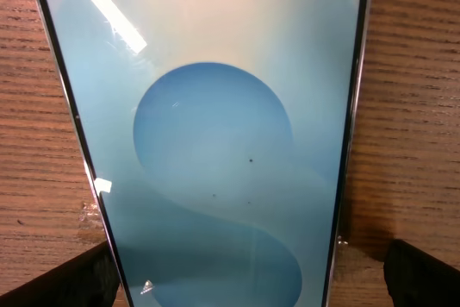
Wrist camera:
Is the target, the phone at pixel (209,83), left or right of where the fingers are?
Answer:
left
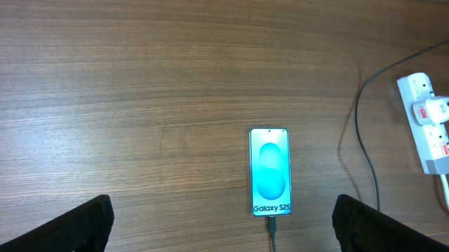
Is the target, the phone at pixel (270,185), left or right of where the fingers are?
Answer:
right
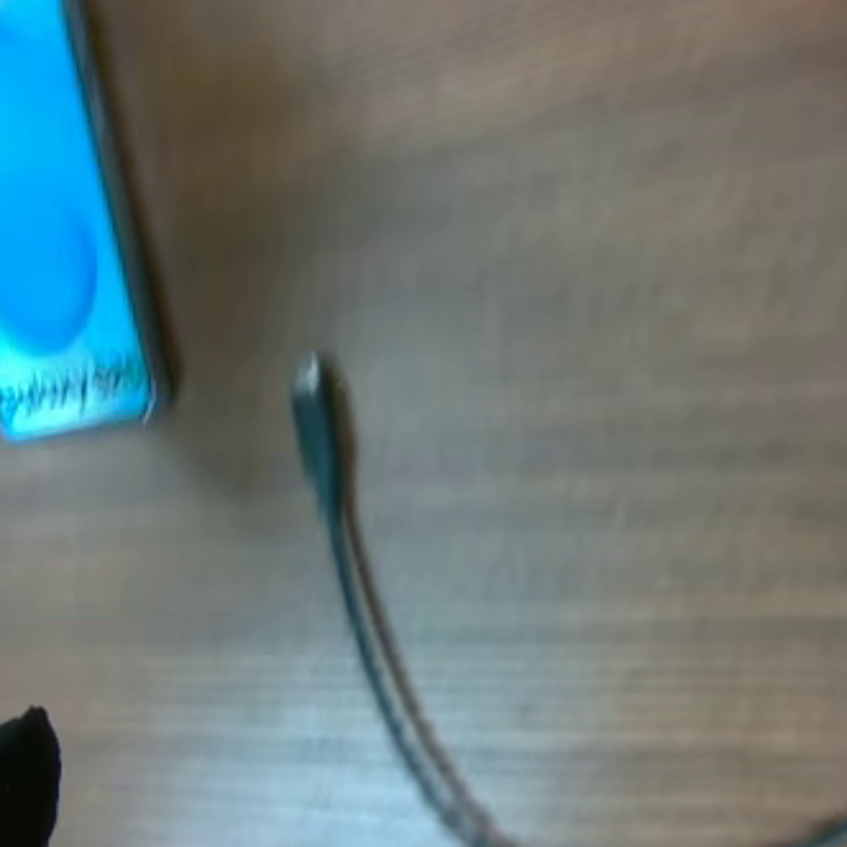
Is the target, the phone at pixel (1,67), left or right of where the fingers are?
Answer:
left
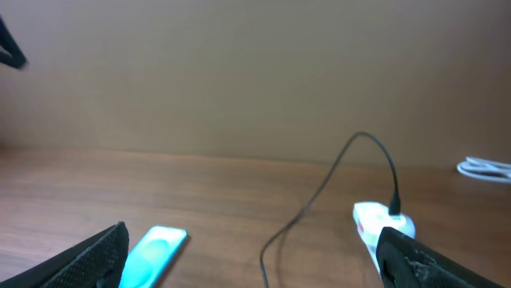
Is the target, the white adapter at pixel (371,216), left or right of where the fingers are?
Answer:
right
